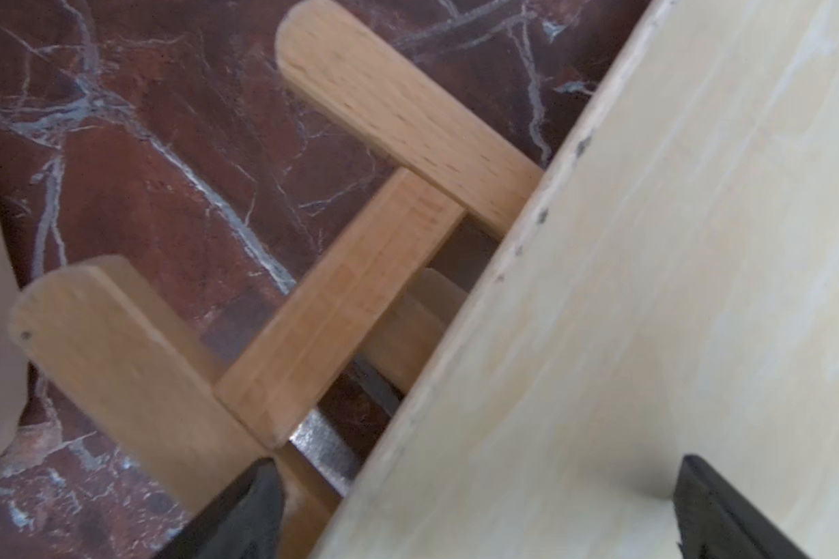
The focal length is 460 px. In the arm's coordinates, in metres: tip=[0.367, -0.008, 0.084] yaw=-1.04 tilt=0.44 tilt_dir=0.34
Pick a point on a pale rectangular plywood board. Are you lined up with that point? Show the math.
Pale rectangular plywood board: at (805, 280)
Going straight down, the gripper lands at: (477, 479)
Gap right in the picture ≈ 0.078 m
Gap up in the picture ≈ 0.036 m
Picture right, in the arm's axes = (cos(yaw), sin(yaw)) = (cos(-1.04), sin(-1.04)) = (0.506, -0.862)
Picture up, in the arm's axes = (-sin(yaw), cos(yaw)) = (0.862, 0.506)
Move = gap right × picture right + gap up × picture up = 0.078 × (0.506, -0.862) + 0.036 × (0.862, 0.506) = (0.071, -0.049) m
New position = tip + move = (0.367, -0.008) + (0.071, -0.049) = (0.438, -0.057) m
Distance to move = √(0.071² + (-0.049)²) = 0.086 m
Lined up (within 0.02 m)? 0.086 ≥ 0.02, so no
